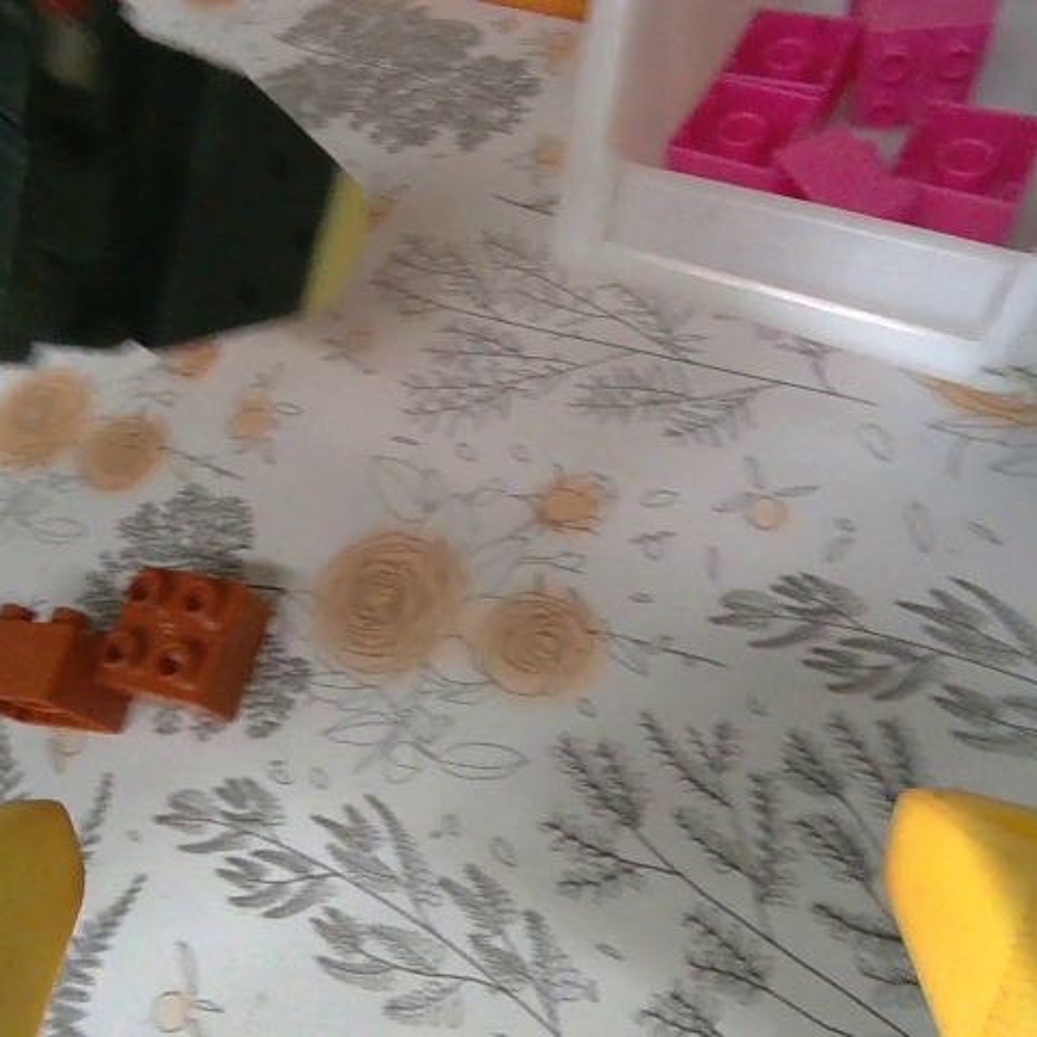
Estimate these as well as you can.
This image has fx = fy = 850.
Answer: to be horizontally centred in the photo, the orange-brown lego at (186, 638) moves right.
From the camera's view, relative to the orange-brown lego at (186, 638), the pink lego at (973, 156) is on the right.
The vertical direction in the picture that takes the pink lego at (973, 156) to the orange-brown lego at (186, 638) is down.
